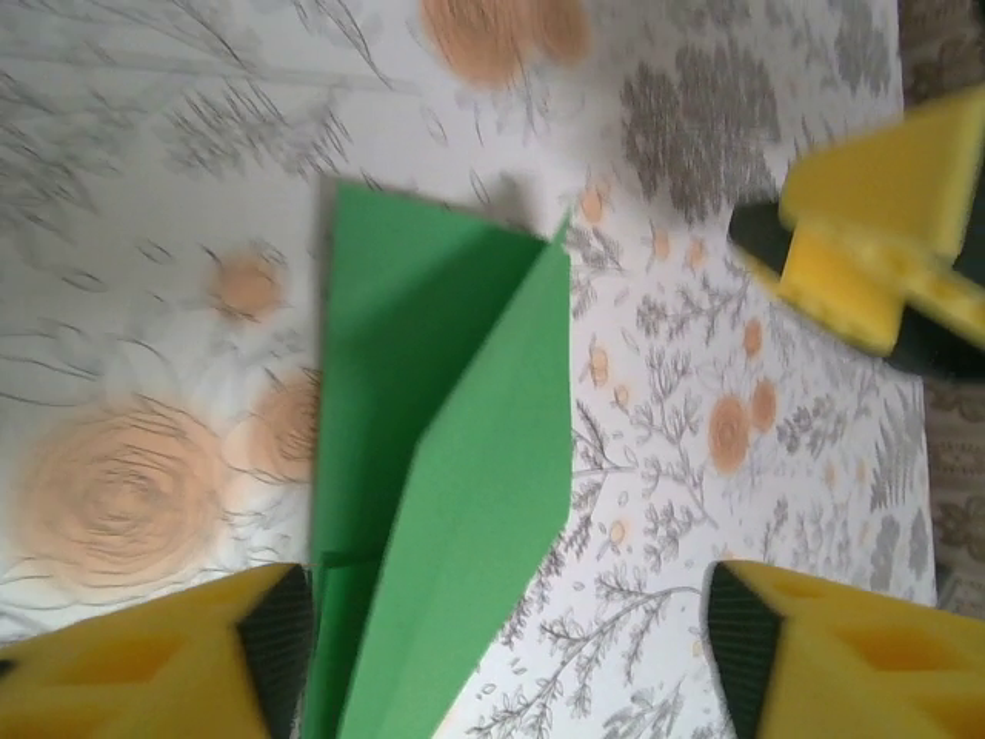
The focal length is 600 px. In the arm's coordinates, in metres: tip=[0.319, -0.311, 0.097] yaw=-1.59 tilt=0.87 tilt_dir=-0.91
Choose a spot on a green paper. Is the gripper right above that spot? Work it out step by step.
Green paper: pixel (447, 462)
Going straight down, the gripper lands at: (294, 517)
Offset right in the picture ~ 0.037 m
Offset up in the picture ~ 0.013 m
Picture right, in the arm's axes = (cos(yaw), sin(yaw)) = (cos(-1.59), sin(-1.59)) = (-0.019, -1.000)
Picture up, in the arm's axes = (-sin(yaw), cos(yaw)) = (1.000, -0.019)
Move = offset right * picture right + offset up * picture up = 0.037 * (-0.019, -1.000) + 0.013 * (1.000, -0.019) = (0.012, -0.037) m
Target = tip + move = (0.319, -0.311) + (0.012, -0.037) = (0.331, -0.348) m
Length of the move = sqrt(0.012**2 + (-0.037)**2) = 0.039 m
Lined up (within 0.02 m)? 0.039 >= 0.02, so no
